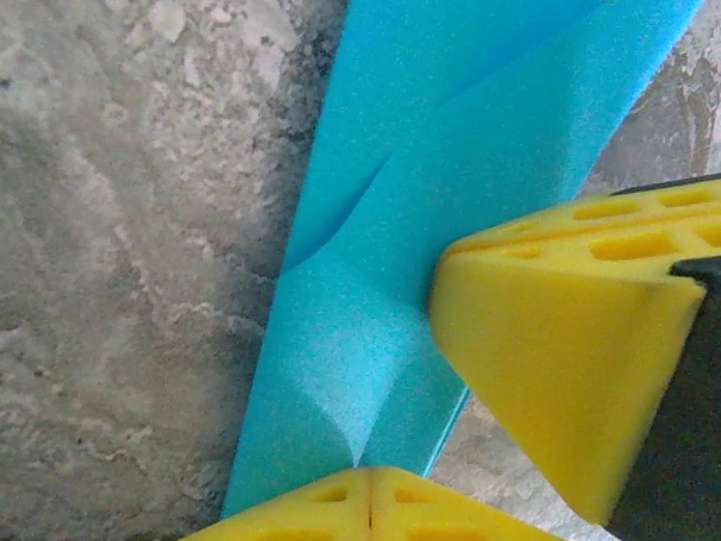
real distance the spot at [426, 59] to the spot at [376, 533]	2.6 inches
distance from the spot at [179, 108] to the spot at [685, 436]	2.7 inches
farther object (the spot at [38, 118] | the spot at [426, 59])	the spot at [426, 59]
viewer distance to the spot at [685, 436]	2.4 inches
